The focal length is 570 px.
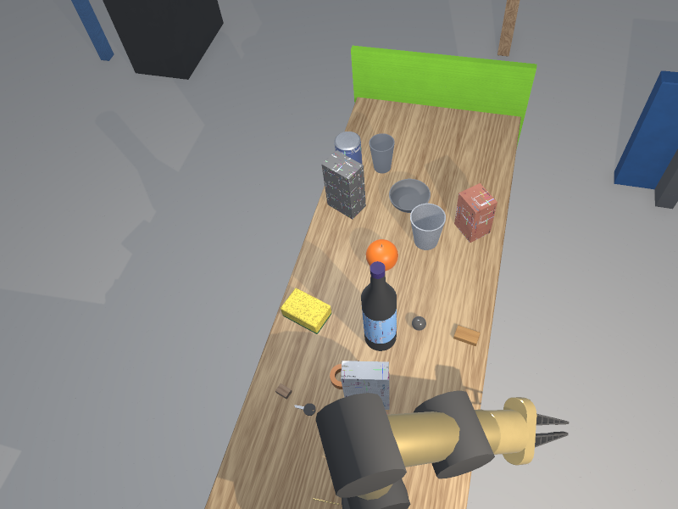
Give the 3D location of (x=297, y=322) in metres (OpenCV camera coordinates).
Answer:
(-0.100, 0.166, 1.392)

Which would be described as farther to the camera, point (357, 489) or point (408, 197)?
point (408, 197)

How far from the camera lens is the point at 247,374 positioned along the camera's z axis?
6.951 ft

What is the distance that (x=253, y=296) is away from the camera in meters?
2.308

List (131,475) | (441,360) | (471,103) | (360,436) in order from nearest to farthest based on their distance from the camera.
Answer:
1. (360,436)
2. (441,360)
3. (471,103)
4. (131,475)

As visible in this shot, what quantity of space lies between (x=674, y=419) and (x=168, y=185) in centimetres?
225.3

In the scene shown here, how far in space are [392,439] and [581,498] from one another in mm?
1322

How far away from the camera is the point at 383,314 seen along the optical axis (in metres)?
1.196

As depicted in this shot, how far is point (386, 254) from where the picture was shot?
4.632ft

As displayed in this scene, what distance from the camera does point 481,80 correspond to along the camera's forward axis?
5.487ft

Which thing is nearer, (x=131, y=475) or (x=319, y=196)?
(x=131, y=475)

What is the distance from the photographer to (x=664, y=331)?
2.085 m

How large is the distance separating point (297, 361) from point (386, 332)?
0.759 ft

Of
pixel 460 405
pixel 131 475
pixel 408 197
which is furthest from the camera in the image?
pixel 131 475

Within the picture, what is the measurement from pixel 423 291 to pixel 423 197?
294mm

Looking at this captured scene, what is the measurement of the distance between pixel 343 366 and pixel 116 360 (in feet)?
4.499

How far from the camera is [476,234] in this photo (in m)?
1.478

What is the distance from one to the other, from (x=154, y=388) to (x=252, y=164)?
1.139 meters

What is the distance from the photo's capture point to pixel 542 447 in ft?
6.200

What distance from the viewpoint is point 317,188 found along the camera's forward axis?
2.605m

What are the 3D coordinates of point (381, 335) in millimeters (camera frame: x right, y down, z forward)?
(96, 181, 1276)

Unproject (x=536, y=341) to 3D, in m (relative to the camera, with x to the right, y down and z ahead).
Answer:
(0.725, 0.320, 2.103)
